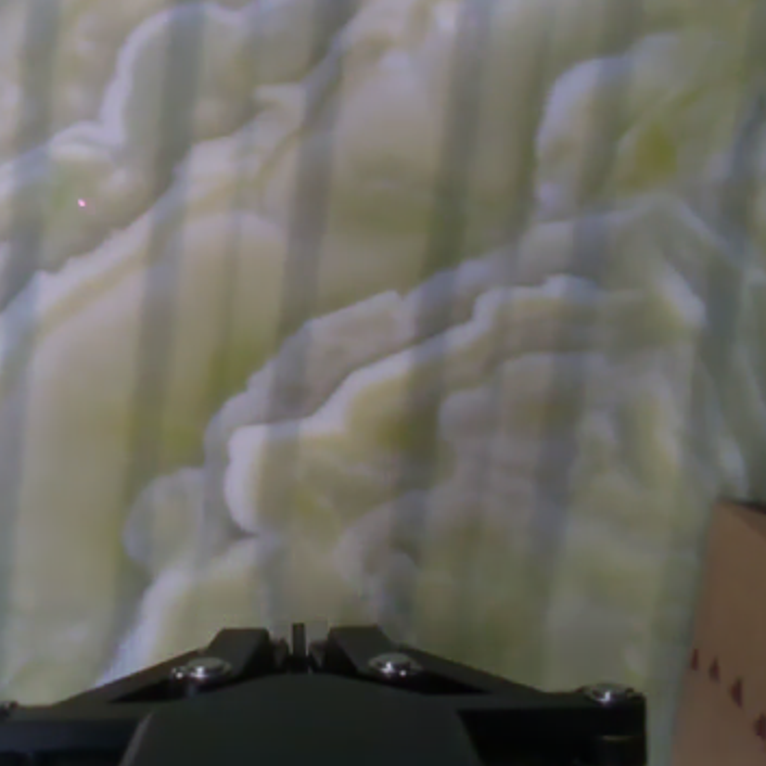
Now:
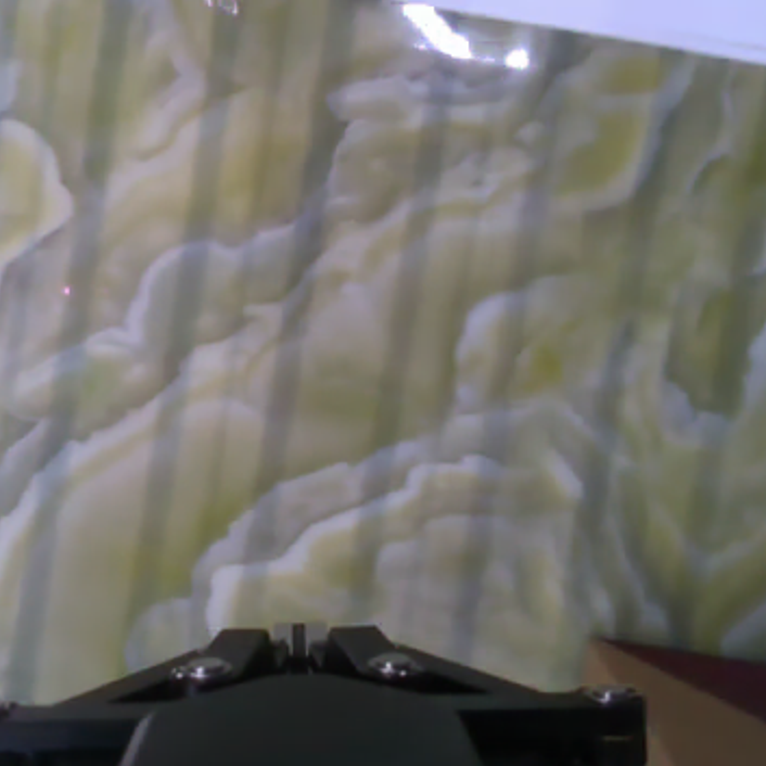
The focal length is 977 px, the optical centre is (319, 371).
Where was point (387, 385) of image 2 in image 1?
[446, 186]
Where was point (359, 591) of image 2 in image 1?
[416, 454]
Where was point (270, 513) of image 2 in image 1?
[299, 358]
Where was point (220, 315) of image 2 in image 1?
[224, 101]
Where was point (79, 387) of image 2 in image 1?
[45, 201]
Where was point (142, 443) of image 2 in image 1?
[130, 273]
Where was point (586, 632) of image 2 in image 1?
[712, 496]
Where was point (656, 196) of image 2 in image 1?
out of view
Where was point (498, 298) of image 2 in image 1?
[590, 65]
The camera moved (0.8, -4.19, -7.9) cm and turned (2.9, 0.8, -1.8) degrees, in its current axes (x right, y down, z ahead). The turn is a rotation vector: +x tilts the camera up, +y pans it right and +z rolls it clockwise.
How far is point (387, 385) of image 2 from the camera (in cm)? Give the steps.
In image 1: (446, 186)
Lens distortion: small
With the camera's turn undone = (446, 186) rotated by (-2.9, -0.8, 1.8) degrees = (436, 241)
Shift in y = 241 - 385 = -144 px
Pixels from centre = 241 - 371 = -130 px
Depth = (focal length * move down - pixels from centre * move ahead) / shift = (977 * (-4.19) - (-130) * (-7.9)) / (-144) = (-4093.63 - 1027) / (-144) = -5120.63 / (-144) = 35.6 cm
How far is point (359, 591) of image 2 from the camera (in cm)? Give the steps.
In image 1: (416, 454)
Lens distortion: small
With the camera's turn undone = (416, 454) rotated by (-2.9, -0.8, 1.8) degrees = (399, 507)
Shift in y = 507 - 591 = -84 px
Pixels from centre = 507 - 371 = 136 px
Depth = (focal length * move down - pixels from centre * move ahead) / shift = (977 * (-4.19) - 136 * (-7.9)) / (-84) = (-4093.63 - (-1074.4)) / (-84) = -3019.23 / (-84) = 35.9 cm
